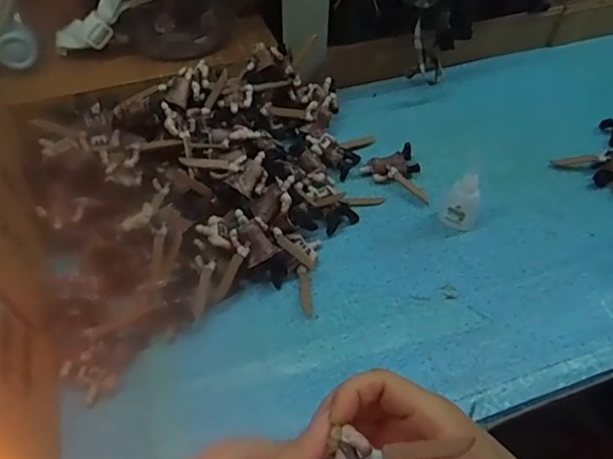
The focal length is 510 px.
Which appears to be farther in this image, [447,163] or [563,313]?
[447,163]

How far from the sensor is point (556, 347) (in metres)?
0.432

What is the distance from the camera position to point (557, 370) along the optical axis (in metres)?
0.420

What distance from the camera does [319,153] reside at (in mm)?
535

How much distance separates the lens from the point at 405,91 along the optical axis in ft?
2.120

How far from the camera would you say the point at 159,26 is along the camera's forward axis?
1.765 feet

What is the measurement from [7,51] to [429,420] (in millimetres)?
543

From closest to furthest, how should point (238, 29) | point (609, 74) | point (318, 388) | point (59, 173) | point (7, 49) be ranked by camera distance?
1. point (318, 388)
2. point (59, 173)
3. point (7, 49)
4. point (238, 29)
5. point (609, 74)

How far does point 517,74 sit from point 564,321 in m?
0.381

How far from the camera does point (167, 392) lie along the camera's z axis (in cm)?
40.6

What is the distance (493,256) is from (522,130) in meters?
0.214

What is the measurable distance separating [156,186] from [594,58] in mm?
643

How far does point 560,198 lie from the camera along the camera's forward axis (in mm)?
535

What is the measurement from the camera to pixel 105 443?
0.379m

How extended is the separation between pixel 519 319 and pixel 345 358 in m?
0.158

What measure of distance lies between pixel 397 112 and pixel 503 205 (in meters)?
0.179

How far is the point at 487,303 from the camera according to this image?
456 millimetres

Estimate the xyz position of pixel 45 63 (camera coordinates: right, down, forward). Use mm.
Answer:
(-293, -187, 567)

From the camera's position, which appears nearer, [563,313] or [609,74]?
[563,313]

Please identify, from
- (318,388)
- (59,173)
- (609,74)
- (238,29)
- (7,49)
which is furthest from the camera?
(609,74)

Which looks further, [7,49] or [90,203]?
[7,49]

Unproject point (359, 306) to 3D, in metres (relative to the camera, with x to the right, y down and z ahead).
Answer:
(0.047, 0.068, 0.451)

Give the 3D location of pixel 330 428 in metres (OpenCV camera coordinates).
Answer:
(0.012, 0.095, 0.245)
